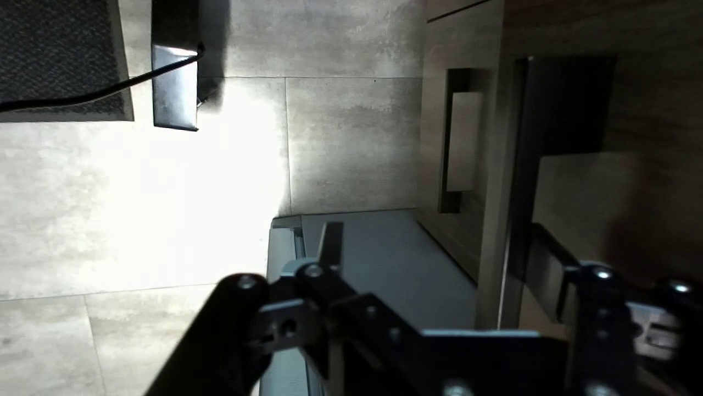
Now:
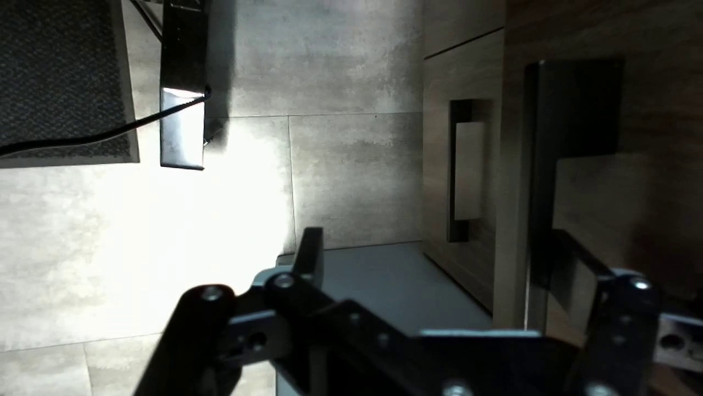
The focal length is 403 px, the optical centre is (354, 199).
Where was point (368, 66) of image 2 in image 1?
[369, 27]
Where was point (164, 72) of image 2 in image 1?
[155, 27]
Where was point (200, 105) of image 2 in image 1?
[193, 64]
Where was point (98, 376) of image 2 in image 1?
[99, 326]
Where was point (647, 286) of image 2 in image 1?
on the gripper
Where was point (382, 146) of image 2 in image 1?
[380, 111]
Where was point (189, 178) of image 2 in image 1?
[183, 138]
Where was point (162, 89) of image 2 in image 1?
[154, 46]
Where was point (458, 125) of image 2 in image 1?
[455, 95]
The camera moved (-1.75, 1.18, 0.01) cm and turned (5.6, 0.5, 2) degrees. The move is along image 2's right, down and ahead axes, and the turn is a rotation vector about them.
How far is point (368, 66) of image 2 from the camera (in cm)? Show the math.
Same point in image 1: (369, 27)
Lens distortion: small
Corrected for the turn = (369, 27) rotated by (-5.6, -0.5, -2) degrees = (360, 72)
Shift in x = 360 − 368 = -8 px, too small to triangulate
Depth by eye ≈ 85.9 cm
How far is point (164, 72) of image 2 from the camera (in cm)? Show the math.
Same point in image 1: (155, 27)
Lens distortion: small
Corrected for the turn = (155, 27) rotated by (-5.6, -0.5, -2) degrees = (153, 78)
Shift in x = 153 − 164 = -11 px
Pixels from centre = 153 − 354 = -201 px
Depth = (focal length × move right − pixels from centre × move ahead) ÷ shift = (403 × (-1.75) − (-201) × 0.01) ÷ (-11) = (-705.25 − (-2.01)) ÷ (-11) = -703.24 ÷ (-11) = 63.9 cm
